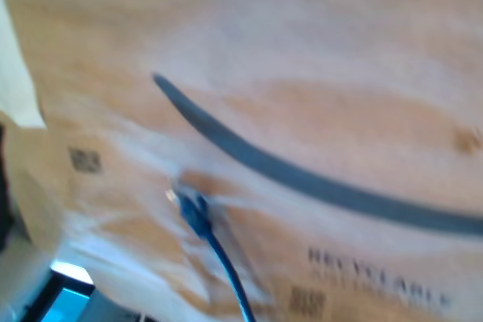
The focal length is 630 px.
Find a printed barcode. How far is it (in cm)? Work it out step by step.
Pixel: (306, 302)
Opposite edges: (289, 299), (324, 306)
Apparent size = sqrt((324 - 289)^2 + (306 - 299)^2) = 36 px
True size: about 2.4 cm
Distance = focal length * true size / apparent size = 630 * 2.4 / 36 = 42.0 cm
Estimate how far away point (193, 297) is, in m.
0.463
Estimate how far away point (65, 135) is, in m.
0.379
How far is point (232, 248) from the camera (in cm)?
40.5
